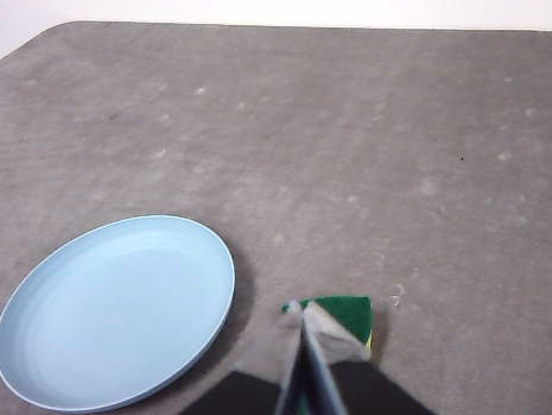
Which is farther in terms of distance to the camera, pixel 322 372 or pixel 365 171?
pixel 365 171

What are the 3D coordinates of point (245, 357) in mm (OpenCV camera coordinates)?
(-6, 28, 101)

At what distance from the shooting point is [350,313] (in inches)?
15.18

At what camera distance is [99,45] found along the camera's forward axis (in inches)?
36.16

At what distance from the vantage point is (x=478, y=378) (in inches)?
14.42

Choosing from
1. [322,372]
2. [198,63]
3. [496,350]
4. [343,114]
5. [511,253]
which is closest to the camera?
[322,372]

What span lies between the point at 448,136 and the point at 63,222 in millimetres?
422

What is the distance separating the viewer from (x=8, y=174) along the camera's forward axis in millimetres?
672

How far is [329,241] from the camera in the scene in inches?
19.30

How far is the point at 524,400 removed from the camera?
349mm

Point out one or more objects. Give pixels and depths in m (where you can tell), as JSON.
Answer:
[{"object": "cloth", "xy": [346, 320]}, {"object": "plate", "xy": [118, 309], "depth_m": 0.472}]

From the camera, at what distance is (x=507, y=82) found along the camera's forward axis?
2.046 ft

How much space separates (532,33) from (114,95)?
0.575m

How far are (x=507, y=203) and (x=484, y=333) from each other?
144 millimetres

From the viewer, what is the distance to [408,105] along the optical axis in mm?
626

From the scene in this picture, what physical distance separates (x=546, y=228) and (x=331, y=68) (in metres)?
0.377

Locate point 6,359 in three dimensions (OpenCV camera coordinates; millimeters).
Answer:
(-215, 122, 441)

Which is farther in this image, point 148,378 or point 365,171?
point 365,171
